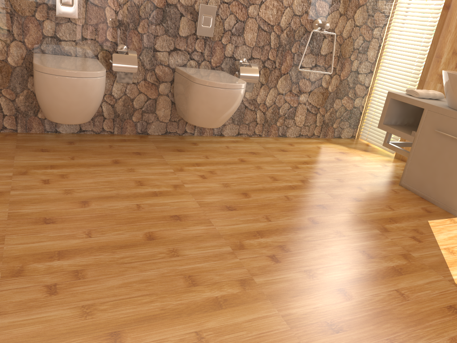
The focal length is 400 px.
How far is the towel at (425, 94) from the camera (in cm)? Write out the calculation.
Endpoints: (405, 92), (444, 95)
Real span ≈ 27.0 cm
Span in pixels = √((444 - 405)² + (95 - 92)²) = 39 px
Distance = focal length × real span / span in pixels = 400 × 27.0 / 39 = 276.9 cm
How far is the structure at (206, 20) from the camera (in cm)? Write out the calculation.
Endpoints: (208, 5), (204, 36)
Real span ≈ 21.5 cm
Span in pixels = √((208 - 204)² + (36 - 5)²) = 31 px
Distance = focal length × real span / span in pixels = 400 × 21.5 / 31 = 277.4 cm
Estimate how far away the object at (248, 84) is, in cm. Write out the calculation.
Endpoints: (235, 75), (253, 88)
Real span ≈ 16.1 cm
Span in pixels = √((253 - 235)² + (88 - 75)²) = 22 px
Distance = focal length × real span / span in pixels = 400 × 16.1 / 22 = 292.7 cm
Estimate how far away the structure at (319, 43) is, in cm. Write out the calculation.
Endpoints: (320, 19), (314, 72)
Real span ≈ 41.2 cm
Span in pixels = √((320 - 314)² + (72 - 19)²) = 53 px
Distance = focal length × real span / span in pixels = 400 × 41.2 / 53 = 310.9 cm
